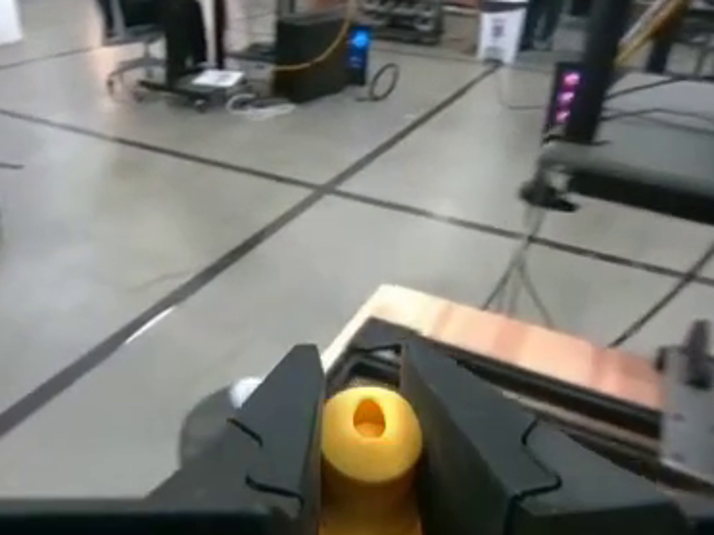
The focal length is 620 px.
Has pixel <190, 269> got more than 400 centimetres of space between it and the camera? Answer: nope
How far is pixel <348, 259> from where the picture was taken? Give it in cm. Round it. Say it as you would aloud. Answer: two hundred sixty centimetres
What depth does the camera see pixel <91, 453> at? Give it in cm. Round it. Say it as you would aloud. Answer: one hundred sixty-two centimetres
how far apart pixel <10, 12> and pixel <505, 22>
Give it in cm. Round it. Say it as you would aloud. Answer: four hundred thirty-nine centimetres
Camera distance of pixel <14, 219>? Give it in cm. Round it. Say it as you would aloud. Answer: two hundred seventy-one centimetres
